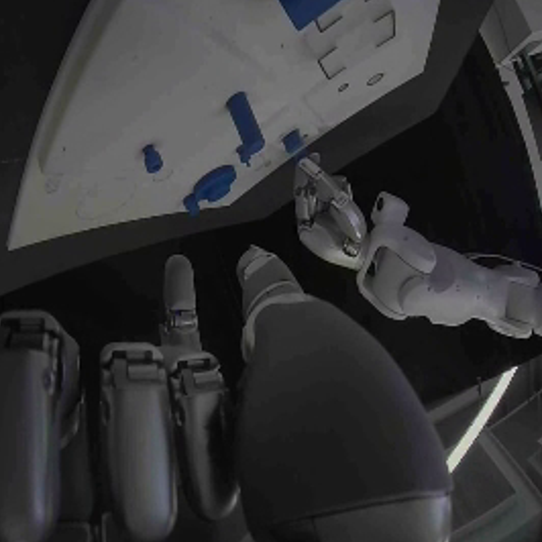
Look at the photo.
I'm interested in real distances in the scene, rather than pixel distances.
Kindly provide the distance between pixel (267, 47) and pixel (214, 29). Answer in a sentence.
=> In the real scene, pixel (267, 47) and pixel (214, 29) are separated by 5.3 centimetres, point to point.
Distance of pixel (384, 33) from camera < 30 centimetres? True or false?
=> true
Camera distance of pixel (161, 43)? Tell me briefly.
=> Measured from the camera, pixel (161, 43) is 11.9 centimetres away.
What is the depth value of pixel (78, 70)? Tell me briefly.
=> The z-distance from the camera to pixel (78, 70) is 10.5 centimetres.
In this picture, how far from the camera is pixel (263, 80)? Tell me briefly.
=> Pixel (263, 80) is at a depth of 20.0 centimetres.
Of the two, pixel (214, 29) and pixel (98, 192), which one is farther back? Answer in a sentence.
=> Seen from the camera, of pixel (214, 29) and pixel (98, 192) the further one is pixel (98, 192).
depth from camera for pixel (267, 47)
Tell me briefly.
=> From the lens, pixel (267, 47) is about 18.3 centimetres away.
